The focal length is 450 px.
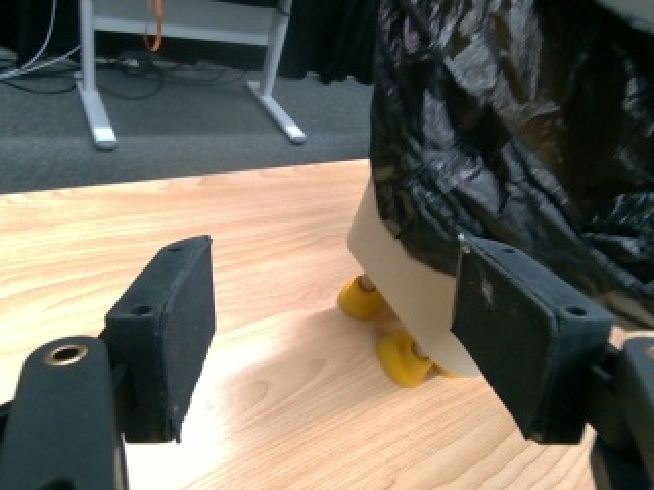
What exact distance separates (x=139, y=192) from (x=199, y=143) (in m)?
1.26

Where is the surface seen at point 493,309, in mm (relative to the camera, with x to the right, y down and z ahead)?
(32, 12, 89)

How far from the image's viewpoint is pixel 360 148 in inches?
77.45

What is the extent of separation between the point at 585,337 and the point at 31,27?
196.6cm

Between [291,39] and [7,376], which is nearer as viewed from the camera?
[7,376]

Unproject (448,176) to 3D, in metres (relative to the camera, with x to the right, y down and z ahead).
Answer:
(0.041, -0.024, 0.156)

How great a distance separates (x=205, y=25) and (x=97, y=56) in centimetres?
50.2

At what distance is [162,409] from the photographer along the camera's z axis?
2.64 inches

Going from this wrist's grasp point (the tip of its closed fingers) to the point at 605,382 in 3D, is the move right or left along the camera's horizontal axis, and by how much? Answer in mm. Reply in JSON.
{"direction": "right", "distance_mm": 41}

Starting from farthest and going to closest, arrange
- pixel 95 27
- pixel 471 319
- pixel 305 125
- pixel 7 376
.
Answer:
pixel 305 125 > pixel 95 27 > pixel 7 376 > pixel 471 319

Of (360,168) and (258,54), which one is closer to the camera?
(360,168)

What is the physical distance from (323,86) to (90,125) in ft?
4.18

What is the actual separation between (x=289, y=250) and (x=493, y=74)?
27.1cm

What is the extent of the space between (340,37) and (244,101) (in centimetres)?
67.8

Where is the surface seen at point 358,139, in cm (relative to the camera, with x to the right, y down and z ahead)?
(13.8, -47.4, 202.0)

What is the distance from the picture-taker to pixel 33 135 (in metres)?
1.34

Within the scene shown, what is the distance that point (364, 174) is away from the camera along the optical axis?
0.56m

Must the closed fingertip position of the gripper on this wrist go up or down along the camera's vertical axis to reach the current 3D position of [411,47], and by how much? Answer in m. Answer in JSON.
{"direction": "up", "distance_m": 0.080}

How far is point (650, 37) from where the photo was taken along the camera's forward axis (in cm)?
15.4

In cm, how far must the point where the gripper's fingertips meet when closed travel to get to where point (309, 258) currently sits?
30.6

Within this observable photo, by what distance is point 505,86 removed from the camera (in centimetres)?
17.9

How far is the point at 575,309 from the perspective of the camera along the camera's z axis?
74 millimetres

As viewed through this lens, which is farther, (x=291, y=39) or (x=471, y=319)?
(x=291, y=39)

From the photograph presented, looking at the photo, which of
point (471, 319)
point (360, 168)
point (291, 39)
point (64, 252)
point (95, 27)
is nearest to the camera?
point (471, 319)

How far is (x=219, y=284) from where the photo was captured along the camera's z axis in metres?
0.36

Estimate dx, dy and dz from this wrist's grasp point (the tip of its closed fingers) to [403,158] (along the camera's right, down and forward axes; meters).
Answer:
(0.026, -0.038, 0.043)

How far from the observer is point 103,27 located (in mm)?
1500
